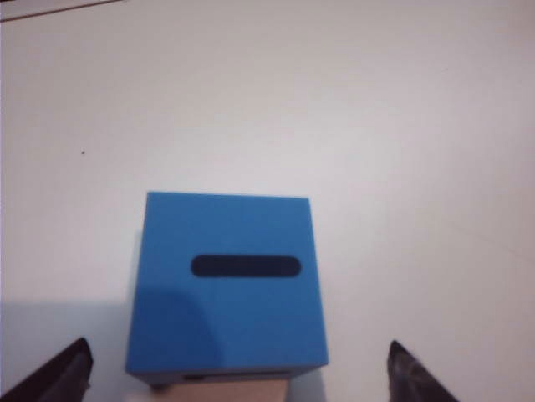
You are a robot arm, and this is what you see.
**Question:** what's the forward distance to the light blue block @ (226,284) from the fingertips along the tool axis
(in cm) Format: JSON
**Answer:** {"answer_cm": 1.6}

